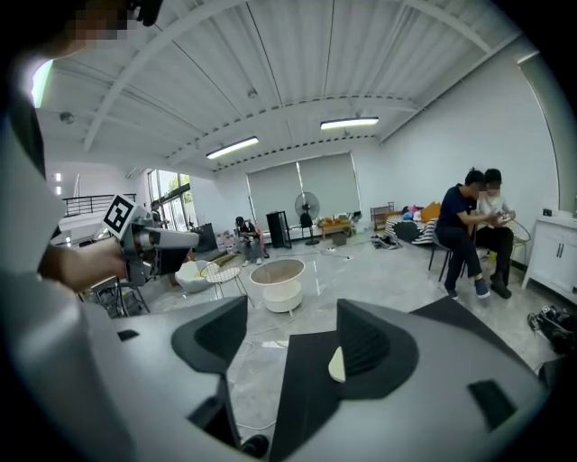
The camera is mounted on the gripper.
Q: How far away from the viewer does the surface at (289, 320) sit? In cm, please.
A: 125.3
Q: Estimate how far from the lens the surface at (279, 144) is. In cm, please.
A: 351.6
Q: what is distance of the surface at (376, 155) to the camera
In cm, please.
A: 365.1
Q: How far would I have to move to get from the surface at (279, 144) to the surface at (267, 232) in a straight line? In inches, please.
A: 110.5
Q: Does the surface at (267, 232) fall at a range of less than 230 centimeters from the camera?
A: no
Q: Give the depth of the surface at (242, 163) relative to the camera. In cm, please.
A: 423.4
